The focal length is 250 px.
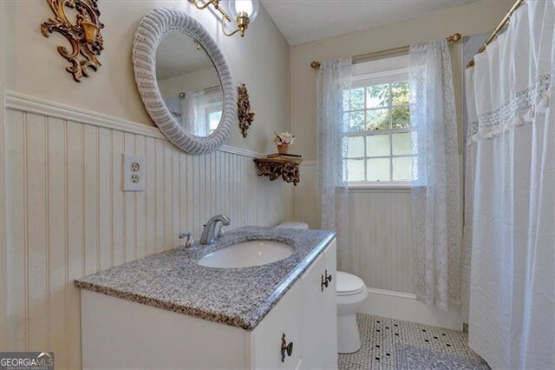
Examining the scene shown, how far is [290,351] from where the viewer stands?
26.6 inches

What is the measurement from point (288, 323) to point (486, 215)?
1421 mm

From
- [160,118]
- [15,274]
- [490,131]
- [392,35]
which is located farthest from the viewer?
[392,35]

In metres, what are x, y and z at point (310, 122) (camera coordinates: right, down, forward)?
(0.29, -0.56, 2.27)

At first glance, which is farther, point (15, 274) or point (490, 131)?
point (490, 131)

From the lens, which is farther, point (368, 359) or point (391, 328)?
point (391, 328)

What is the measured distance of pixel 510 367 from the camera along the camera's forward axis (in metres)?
1.23

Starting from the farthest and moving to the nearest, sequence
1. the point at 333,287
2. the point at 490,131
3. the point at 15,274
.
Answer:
the point at 490,131 → the point at 333,287 → the point at 15,274

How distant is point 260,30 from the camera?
1.82 metres

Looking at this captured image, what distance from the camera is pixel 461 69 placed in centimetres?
182

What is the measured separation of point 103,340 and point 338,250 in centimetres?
174

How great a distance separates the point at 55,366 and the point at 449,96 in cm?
240

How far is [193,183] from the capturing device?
114 centimetres

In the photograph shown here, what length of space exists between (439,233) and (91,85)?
82.4 inches

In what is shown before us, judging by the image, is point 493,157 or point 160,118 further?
point 493,157

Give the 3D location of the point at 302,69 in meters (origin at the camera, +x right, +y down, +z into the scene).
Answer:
(0.23, -1.05, 2.30)

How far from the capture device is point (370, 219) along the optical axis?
6.77 ft

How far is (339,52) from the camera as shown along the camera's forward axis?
2.16 meters

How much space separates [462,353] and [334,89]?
2.04 metres

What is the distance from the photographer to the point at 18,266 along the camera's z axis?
587mm

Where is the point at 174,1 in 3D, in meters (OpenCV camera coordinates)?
(-0.43, -0.76, 1.05)

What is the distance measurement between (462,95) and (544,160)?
1.08 m

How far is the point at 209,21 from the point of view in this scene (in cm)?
126
